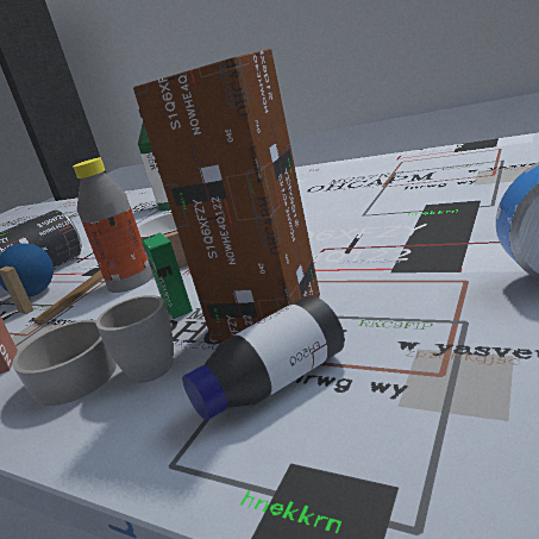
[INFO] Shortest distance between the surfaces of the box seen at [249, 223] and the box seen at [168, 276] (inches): 1.7 inches
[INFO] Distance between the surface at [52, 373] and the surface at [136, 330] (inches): 2.8 inches
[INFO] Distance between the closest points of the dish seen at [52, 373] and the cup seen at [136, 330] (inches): 0.2 inches
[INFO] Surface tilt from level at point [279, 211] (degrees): 90 degrees
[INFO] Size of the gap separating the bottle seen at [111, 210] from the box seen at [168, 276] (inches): 2.9 inches
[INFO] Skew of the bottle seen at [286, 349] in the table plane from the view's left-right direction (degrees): 36 degrees
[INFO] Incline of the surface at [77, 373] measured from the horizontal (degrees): 86 degrees
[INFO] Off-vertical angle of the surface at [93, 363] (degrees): 4 degrees
